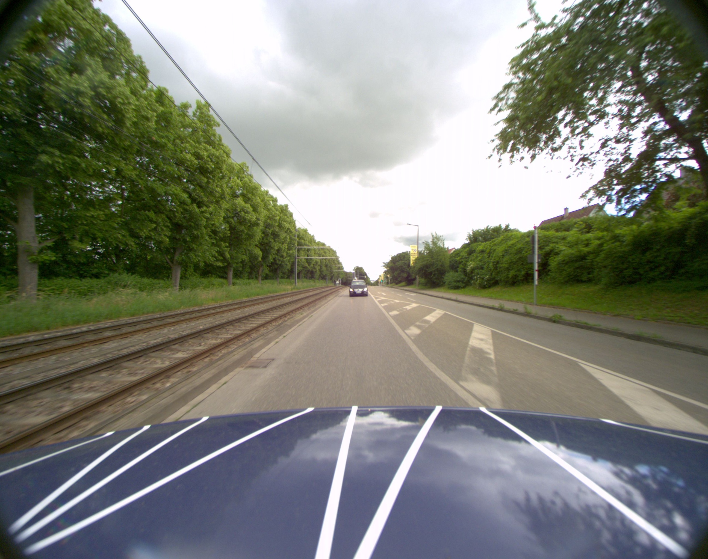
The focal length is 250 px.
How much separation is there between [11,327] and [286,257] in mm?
34271

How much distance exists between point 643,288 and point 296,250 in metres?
39.0

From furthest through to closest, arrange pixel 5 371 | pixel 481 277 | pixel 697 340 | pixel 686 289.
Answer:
pixel 481 277, pixel 686 289, pixel 697 340, pixel 5 371

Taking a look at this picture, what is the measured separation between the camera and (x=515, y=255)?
1855cm

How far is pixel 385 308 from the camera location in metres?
14.1

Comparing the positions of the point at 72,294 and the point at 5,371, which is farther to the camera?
the point at 72,294

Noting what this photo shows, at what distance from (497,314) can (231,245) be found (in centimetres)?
2544

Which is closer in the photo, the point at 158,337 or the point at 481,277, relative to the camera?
the point at 158,337

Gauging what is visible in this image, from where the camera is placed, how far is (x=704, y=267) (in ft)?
32.8

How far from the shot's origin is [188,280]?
21.0 meters

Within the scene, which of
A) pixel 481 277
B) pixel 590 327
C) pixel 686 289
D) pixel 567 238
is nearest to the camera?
pixel 590 327

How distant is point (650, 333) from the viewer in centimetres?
723

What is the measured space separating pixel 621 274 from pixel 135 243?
27066 mm

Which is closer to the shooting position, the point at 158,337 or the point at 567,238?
the point at 158,337

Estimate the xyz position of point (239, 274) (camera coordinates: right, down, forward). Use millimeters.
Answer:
(-14285, -1011, 30787)

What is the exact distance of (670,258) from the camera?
1026cm

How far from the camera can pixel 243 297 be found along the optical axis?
2179 centimetres

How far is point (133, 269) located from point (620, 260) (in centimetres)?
2949

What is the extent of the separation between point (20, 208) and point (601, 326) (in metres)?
22.4

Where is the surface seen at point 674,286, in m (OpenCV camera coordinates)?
(12.98, 0.18, 10.10)

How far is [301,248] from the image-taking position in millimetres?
50842

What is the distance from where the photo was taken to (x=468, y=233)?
2960 cm

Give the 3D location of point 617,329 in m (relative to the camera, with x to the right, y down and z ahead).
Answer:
(8.31, 1.49, 7.90)
